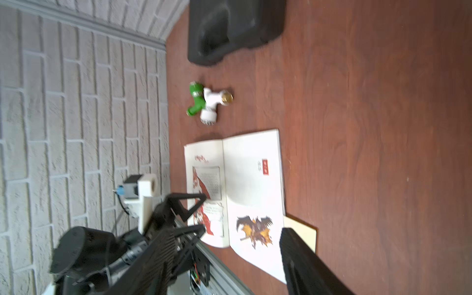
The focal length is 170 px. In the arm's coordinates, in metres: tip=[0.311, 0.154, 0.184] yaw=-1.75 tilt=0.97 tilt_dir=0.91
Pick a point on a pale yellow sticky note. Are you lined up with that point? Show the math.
Pale yellow sticky note: pixel (303, 230)
Where the gripper would land if lowered vertically: (344, 184)
Gap right in the image ≈ -0.048 m
Gap up in the image ≈ -0.078 m
Image right, in the arm's axes = (cos(yaw), sin(yaw)) = (cos(-1.75), sin(-1.75)) = (-0.178, -0.984)
Image up, in the arm's axes = (-sin(yaw), cos(yaw)) = (0.984, -0.178)
Move = gap right × image right + gap up × image up = -0.048 × (-0.178, -0.984) + (-0.078) × (0.984, -0.178) = (-0.068, 0.061) m
New position = tip + move = (0.311, 0.154) + (-0.068, 0.061) = (0.243, 0.215) m
Length of the move = √((-0.068)² + 0.061²) = 0.091 m
Lined up (within 0.02 m)? 0.091 ≥ 0.02, so no
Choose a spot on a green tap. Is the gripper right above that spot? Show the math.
Green tap: pixel (195, 87)
Where the gripper would land if lowered vertically: (344, 184)
Gap right in the image ≈ -0.343 m
Gap up in the image ≈ 0.167 m
Image right, in the arm's axes = (cos(yaw), sin(yaw)) = (cos(-1.75), sin(-1.75)) = (-0.178, -0.984)
Image up, in the arm's axes = (-sin(yaw), cos(yaw)) = (0.984, -0.178)
Move = gap right × image right + gap up × image up = -0.343 × (-0.178, -0.984) + 0.167 × (0.984, -0.178) = (0.225, 0.308) m
New position = tip + move = (0.311, 0.154) + (0.225, 0.308) = (0.536, 0.462) m
Length of the move = √(0.225² + 0.308²) = 0.381 m
Lined up (within 0.02 m)? 0.381 ≥ 0.02, so no
